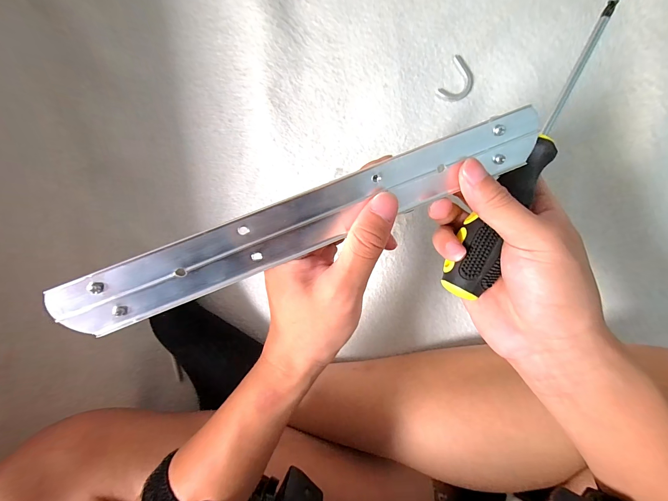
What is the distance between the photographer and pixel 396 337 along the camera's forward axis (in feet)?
1.057

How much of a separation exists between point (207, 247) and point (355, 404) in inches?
8.53

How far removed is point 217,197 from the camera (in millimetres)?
340

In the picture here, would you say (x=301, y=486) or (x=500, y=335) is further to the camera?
(x=301, y=486)

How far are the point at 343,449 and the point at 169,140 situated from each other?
0.395 metres

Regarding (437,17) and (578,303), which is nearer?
(578,303)

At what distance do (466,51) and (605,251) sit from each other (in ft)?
0.837

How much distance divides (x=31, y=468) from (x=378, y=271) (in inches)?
12.56

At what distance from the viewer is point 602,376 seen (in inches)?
5.73

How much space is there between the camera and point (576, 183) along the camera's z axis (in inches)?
11.93

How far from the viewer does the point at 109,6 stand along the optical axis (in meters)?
0.360

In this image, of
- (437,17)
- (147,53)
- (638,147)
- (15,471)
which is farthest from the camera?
(147,53)

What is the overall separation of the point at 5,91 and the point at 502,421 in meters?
0.586

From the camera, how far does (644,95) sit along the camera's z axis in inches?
11.23

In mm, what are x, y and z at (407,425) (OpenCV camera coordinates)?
(65, 154, 254)

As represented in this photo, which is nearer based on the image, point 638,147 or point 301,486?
point 301,486

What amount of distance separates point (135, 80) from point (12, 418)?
1.249 ft

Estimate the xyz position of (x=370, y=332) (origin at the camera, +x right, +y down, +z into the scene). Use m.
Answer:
(0.040, 0.091, 0.323)

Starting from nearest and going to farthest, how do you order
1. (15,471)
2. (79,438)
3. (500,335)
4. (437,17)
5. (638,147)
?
1. (500,335)
2. (15,471)
3. (79,438)
4. (638,147)
5. (437,17)

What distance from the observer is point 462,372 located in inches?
10.31

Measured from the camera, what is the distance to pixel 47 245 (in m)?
0.318

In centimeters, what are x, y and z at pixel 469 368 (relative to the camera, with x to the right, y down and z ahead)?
(12.2, 10.8, 26.3)

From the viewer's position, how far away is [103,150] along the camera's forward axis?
0.354 metres
